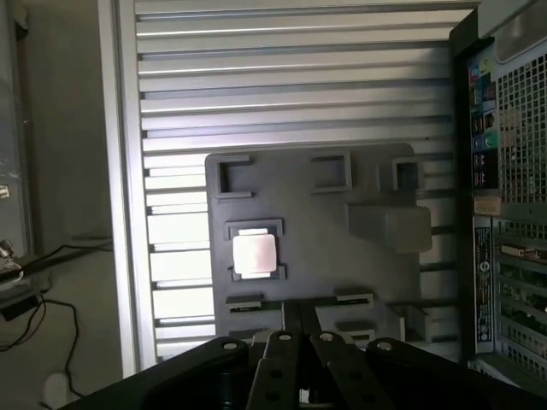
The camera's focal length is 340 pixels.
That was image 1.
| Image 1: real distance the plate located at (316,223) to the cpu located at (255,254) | 7.0 cm |
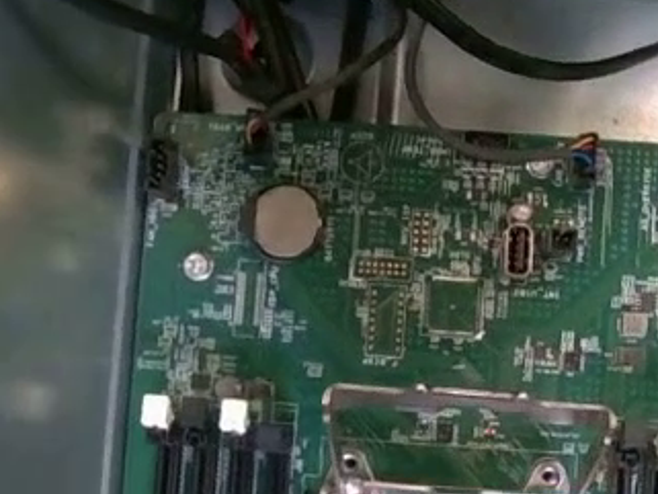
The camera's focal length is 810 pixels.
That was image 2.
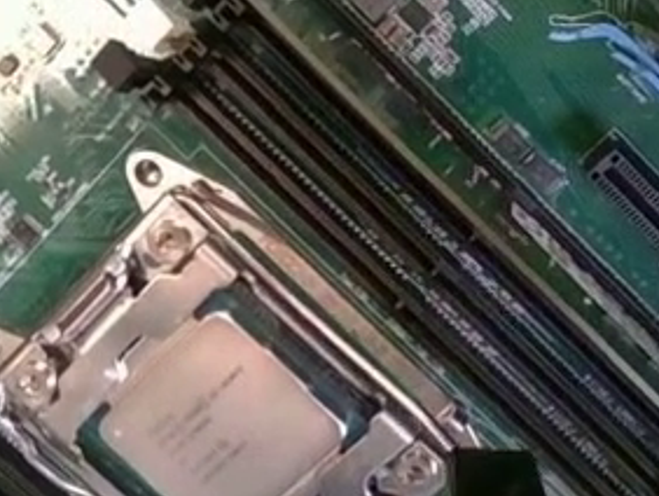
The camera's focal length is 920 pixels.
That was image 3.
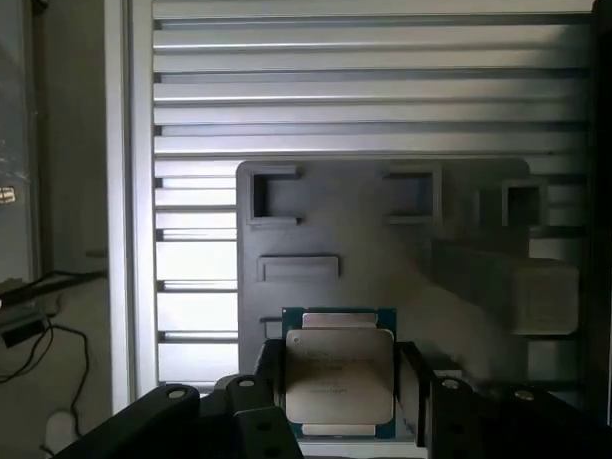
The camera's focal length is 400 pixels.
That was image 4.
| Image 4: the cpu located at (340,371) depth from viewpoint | 14.4 cm |
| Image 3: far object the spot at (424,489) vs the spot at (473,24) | the spot at (424,489) |
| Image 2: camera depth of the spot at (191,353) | 23.4 cm |
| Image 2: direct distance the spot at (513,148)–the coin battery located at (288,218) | 6.7 cm |
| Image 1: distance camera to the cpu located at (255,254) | 32.7 cm |
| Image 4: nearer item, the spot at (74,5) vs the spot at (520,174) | the spot at (520,174) |
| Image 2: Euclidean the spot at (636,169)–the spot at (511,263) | 4.8 cm |
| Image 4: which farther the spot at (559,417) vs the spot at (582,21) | the spot at (582,21) |
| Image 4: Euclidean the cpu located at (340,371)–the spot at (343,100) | 20.9 cm |
